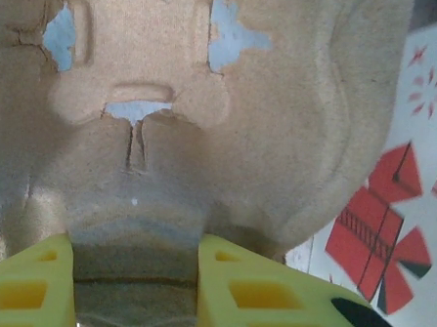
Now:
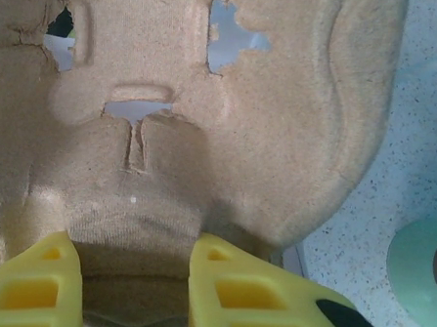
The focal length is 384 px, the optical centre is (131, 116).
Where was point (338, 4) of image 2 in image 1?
moved
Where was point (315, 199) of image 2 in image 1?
moved
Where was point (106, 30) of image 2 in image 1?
moved
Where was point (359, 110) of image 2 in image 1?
moved
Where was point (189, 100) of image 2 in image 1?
moved
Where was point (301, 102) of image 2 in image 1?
moved
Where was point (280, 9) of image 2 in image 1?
moved
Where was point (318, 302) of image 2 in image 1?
on the gripper
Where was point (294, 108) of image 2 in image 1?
moved
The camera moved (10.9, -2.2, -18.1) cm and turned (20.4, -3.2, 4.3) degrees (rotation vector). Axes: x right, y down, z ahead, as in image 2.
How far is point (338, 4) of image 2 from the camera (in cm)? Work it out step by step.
In image 1: it moved, so can't triangulate
Depth ≈ 7.9 cm
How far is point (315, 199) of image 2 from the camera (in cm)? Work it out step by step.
In image 1: it moved, so can't triangulate
Depth ≈ 9.2 cm
